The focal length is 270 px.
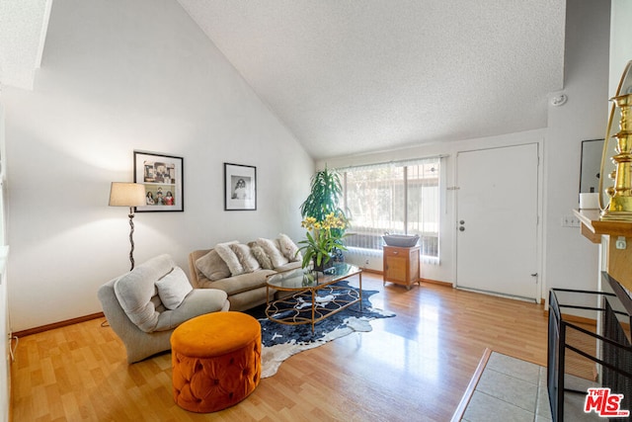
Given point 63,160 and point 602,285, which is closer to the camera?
point 602,285

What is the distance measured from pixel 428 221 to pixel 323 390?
132 inches

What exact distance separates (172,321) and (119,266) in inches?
61.5

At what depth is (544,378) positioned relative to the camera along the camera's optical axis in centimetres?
202

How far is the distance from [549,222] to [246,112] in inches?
178

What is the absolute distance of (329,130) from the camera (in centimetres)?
492

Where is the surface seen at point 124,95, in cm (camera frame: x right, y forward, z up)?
(-235, 333, 142)

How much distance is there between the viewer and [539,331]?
9.11 ft

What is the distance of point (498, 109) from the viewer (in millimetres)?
3482

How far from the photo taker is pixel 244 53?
404 cm

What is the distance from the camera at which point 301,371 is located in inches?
84.3

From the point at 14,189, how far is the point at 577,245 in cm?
592

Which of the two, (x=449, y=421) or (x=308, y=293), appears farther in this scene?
(x=308, y=293)

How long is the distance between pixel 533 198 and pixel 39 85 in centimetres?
588

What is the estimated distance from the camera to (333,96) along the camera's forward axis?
4141 millimetres

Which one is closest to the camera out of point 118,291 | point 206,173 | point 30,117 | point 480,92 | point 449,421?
point 449,421

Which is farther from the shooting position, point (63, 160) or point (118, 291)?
point (63, 160)

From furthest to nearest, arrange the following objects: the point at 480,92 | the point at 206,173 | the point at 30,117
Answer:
1. the point at 206,173
2. the point at 480,92
3. the point at 30,117

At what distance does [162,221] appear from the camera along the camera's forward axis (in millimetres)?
3670

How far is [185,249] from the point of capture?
153 inches

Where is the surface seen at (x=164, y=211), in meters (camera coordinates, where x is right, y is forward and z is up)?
(-2.06, 3.68, -0.01)

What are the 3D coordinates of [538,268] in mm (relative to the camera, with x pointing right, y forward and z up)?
(2912, 3539, -749)

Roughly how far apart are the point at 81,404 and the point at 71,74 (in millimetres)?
3221
